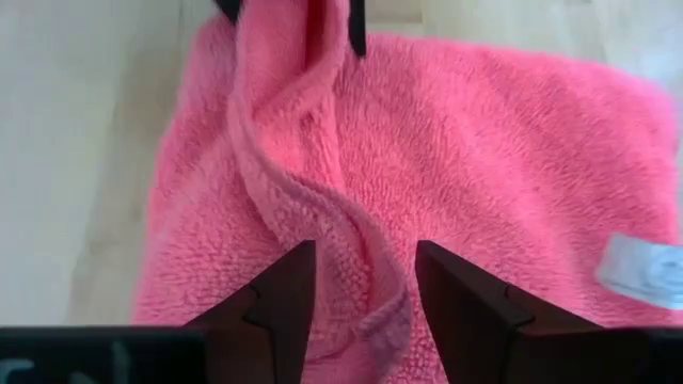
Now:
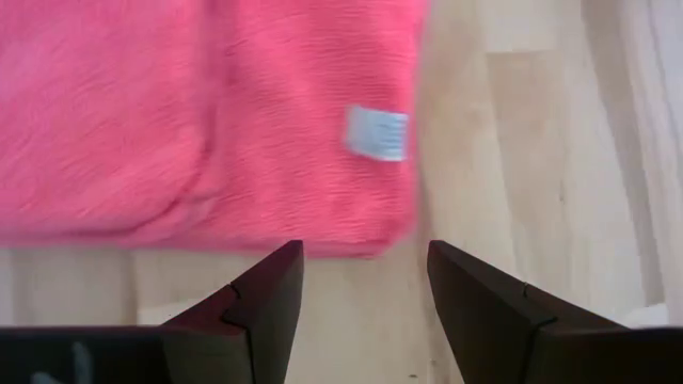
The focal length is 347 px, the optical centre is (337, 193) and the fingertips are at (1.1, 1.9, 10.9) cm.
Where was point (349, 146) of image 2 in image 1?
[614, 286]
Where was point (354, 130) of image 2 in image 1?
[623, 266]
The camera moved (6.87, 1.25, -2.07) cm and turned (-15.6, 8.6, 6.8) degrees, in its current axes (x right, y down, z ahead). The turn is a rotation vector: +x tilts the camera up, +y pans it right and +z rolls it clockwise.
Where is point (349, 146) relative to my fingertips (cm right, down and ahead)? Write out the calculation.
Match in image 1: (614, 286)
Lens distortion: small
With the camera's turn undone = (614, 286) rotated by (15.6, -8.6, -6.8) degrees = (535, 159)
Disparity in x = 535 - 349 = 186 px
Pixels from centre = 535 - 337 = 198 px
Depth = (focal length · move right - pixels from centre · move ahead) / disparity = (347 · 6.87 - 198 · (-2.07)) / 186 = (2383.89 - (-409.86)) / 186 = 2793.75 / 186 = 15.0 cm
Right of the camera = (x - centre x) · depth / focal length = (349 - 337) · 15.0 / 347 = 0.5 cm
Down from the camera = (y - centre y) · depth / focal length = (146 - 193) · 15.0 / 347 = -2.0 cm
Offset = (right, down, depth) - fingertips = (0.5, -2.0, 15.0) - (1.1, 1.9, 10.9) = (-0.6, -3.9, 4.1) cm
Between the fingers? no
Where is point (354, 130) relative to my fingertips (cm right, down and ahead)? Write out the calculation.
Match in image 1: (623, 266)
Lens distortion: small
With the camera's turn undone = (623, 266) rotated by (15.6, -8.6, -6.8) degrees = (544, 140)
Disparity in x = 544 - 354 = 190 px
Pixels from centre = 544 - 337 = 207 px
Depth = (focal length · move right - pixels from centre · move ahead) / disparity = (347 · 6.87 - 207 · (-2.07)) / 190 = (2383.89 - (-428.49)) / 190 = 2812.38 / 190 = 14.8 cm
Right of the camera = (x - centre x) · depth / focal length = (354 - 337) · 14.8 / 347 = 0.7 cm
Down from the camera = (y - centre y) · depth / focal length = (130 - 193) · 14.8 / 347 = -2.7 cm
Offset = (right, down, depth) - fingertips = (0.7, -2.7, 14.8) - (1.1, 1.9, 10.9) = (-0.4, -4.6, 3.9) cm
Between the fingers? no
